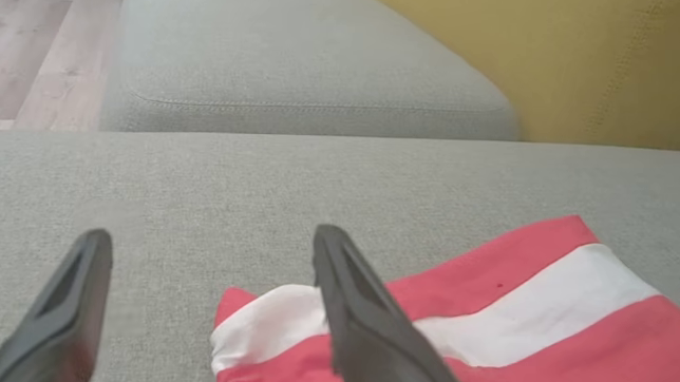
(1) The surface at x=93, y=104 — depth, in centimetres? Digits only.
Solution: 127.2
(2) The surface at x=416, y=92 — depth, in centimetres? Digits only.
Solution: 72.0
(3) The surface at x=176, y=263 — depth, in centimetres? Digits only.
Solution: 29.3
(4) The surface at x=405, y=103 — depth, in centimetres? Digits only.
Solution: 70.2
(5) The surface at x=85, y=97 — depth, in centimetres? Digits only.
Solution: 130.5
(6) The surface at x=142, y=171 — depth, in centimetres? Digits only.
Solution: 37.8
